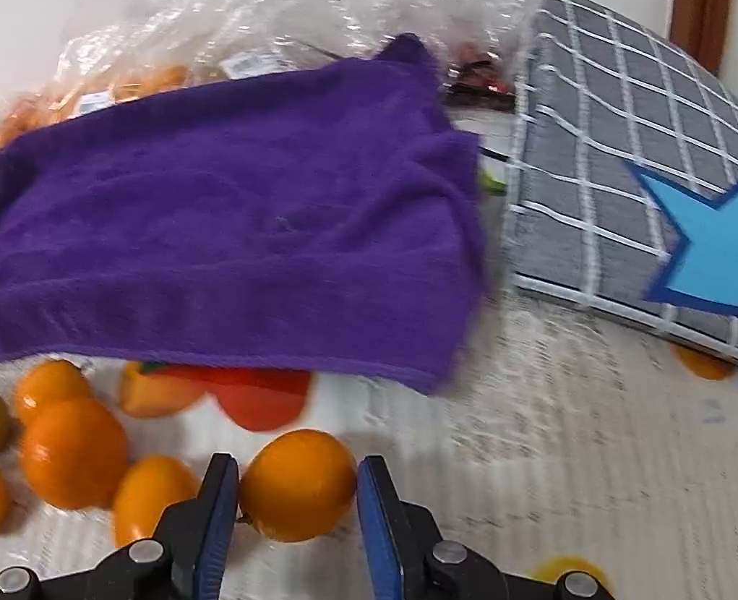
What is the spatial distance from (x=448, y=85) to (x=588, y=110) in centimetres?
10.2

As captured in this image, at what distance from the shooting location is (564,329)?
17.6cm

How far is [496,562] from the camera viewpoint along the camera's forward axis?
0.118 meters

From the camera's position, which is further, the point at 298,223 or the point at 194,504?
the point at 298,223

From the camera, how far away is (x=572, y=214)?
194 mm

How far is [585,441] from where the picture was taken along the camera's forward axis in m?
0.145

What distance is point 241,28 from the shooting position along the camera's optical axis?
0.323 metres

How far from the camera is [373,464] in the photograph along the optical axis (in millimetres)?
110

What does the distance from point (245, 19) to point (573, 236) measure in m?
0.321

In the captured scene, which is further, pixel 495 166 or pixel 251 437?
pixel 495 166

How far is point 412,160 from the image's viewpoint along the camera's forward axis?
18.3 cm

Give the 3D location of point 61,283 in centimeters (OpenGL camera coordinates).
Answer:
(-12.5, 1.1, -15.2)

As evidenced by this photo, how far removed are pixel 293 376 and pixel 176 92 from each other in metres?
0.254

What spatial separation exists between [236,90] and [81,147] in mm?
139

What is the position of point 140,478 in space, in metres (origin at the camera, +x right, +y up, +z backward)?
(-0.066, -0.052, -0.110)

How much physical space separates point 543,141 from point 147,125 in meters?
0.279

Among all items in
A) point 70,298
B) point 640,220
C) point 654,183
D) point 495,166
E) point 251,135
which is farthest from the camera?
point 251,135

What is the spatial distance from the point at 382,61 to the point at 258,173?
130 millimetres

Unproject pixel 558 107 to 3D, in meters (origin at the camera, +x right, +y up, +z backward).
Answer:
(0.116, 0.116, -0.232)

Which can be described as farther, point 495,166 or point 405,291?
point 495,166

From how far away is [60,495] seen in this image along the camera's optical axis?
0.105 m

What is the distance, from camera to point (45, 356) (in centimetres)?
17.0

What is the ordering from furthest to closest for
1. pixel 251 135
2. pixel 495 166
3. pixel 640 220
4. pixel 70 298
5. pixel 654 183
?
pixel 251 135 > pixel 495 166 > pixel 654 183 > pixel 640 220 > pixel 70 298
